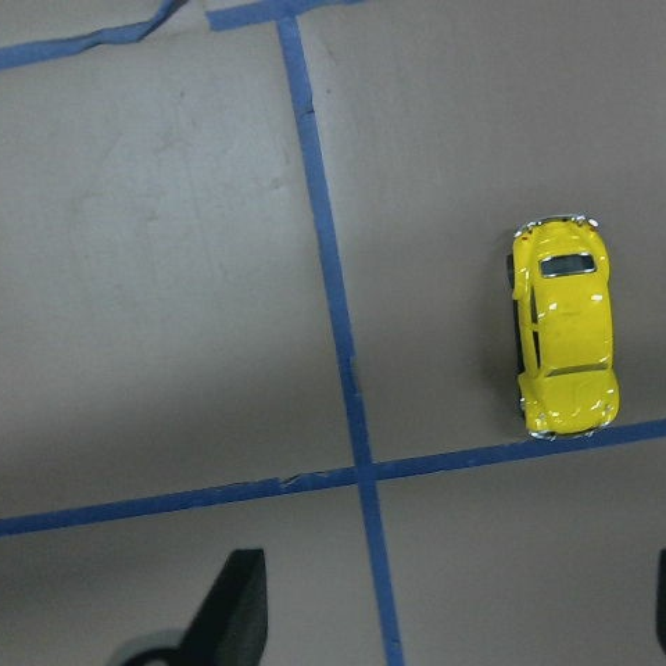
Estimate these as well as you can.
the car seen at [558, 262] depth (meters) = 0.30
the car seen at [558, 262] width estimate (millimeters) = 47
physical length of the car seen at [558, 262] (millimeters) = 109
